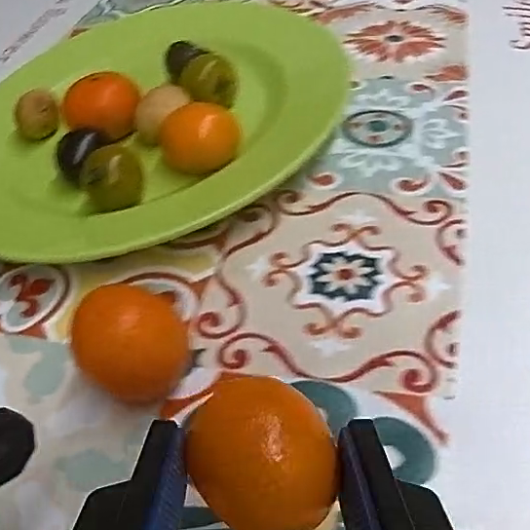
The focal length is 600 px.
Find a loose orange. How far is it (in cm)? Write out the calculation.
Location: (129, 342)
Endpoints: (70, 326), (189, 363)
Size in the image = √((189 − 70)² + (363 − 326)²) = 125 px
True size ≈ 4.0 cm
Depth = focal length × true size / size in the image = 600 × 4.0 / 125 = 19.2 cm
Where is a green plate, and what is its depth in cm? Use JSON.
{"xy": [0, 206], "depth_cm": 26.4}
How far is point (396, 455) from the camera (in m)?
0.171
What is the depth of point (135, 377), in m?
0.178
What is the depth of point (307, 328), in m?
0.207
